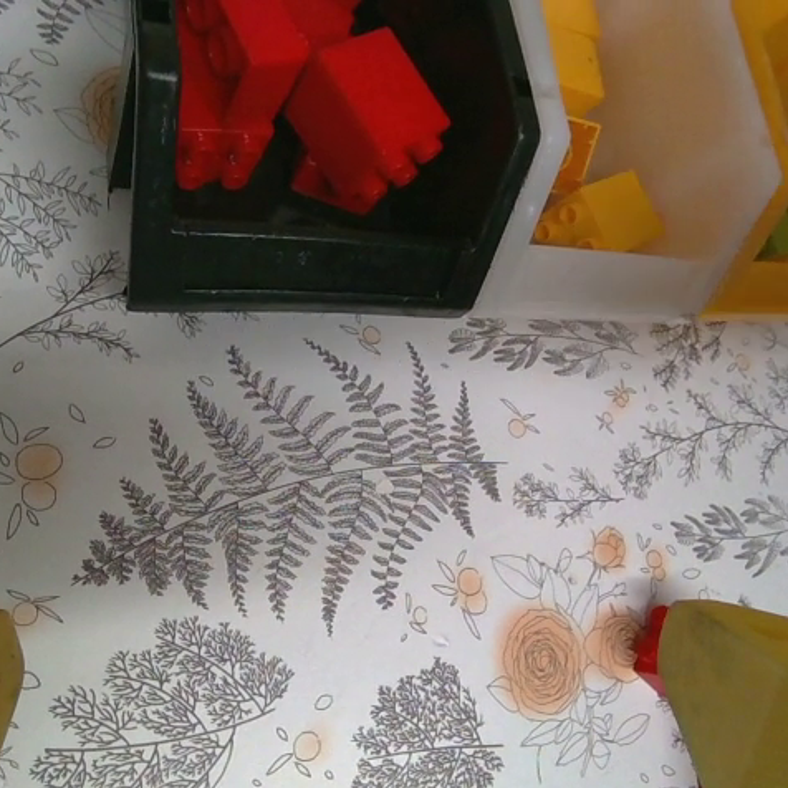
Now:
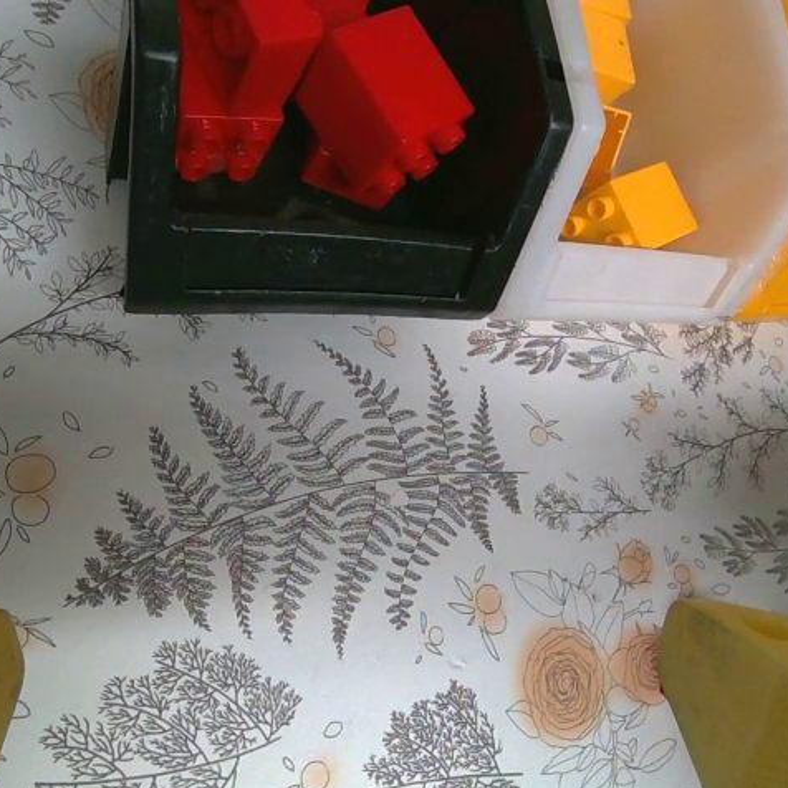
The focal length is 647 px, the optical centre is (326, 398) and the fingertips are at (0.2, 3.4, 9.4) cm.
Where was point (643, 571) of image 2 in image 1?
[617, 556]
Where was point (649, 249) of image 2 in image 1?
[617, 251]
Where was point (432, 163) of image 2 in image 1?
[412, 172]
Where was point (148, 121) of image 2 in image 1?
[149, 135]
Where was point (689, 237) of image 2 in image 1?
[655, 241]
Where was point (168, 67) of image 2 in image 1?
[168, 86]
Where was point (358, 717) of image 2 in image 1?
[347, 691]
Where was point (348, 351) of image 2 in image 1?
[335, 349]
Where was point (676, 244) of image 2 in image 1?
[642, 247]
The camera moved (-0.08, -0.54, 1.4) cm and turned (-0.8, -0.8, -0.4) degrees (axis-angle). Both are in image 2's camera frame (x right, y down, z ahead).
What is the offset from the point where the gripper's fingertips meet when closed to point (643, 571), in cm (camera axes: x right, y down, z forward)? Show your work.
Match in image 1: (617, 556)
Lens distortion: small
With the camera's turn undone = (617, 556) rotated by (0.8, 0.8, 0.4) degrees = (626, 549)
Parallax in y = 549 - 571 = -22 px
Pixels from centre = 549 - 398 = 151 px
Depth = (focal length × move down - pixels from centre × move ahead) / parallax = (647 × (-0.54) - 151 × 1.4) / (-22) = (-349.38 - 211.4) / (-22) = -560.78 / (-22) = 25.5 cm
Right of the camera = (x - centre x) × depth / focal length = (643 - 326) × 25.5 / 647 = 12.5 cm
Down from the camera = (y - centre y) × depth / focal length = (571 - 398) × 25.5 / 647 = 6.8 cm
From the fingertips = (right, down, depth) - fingertips = (12.5, 6.8, 25.5) - (0.2, 3.4, 9.4) = (12.3, 3.4, 16.1) cm
Between the fingers? no
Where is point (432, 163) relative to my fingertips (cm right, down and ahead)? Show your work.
Match in image 1: (412, 172)
Lens distortion: small
With the camera's turn undone = (412, 172) rotated by (0.8, 0.8, 0.4) degrees = (423, 162)
Parallax in x = 423 - 432 = -9 px, too small to triangulate
Depth by eye ≈ 20.4 cm
Right of the camera = (x - centre x) × depth / focal length = (432 - 326) × 20.4 / 647 = 3.3 cm
Down from the camera = (y - centre y) × depth / focal length = (163 - 398) × 20.4 / 647 = -7.4 cm
From the fingertips = (right, down, depth) - fingertips = (3.3, -7.4, 20.4) - (0.2, 3.4, 9.4) = (3.1, -10.8, 11.0) cm
Between the fingers? no
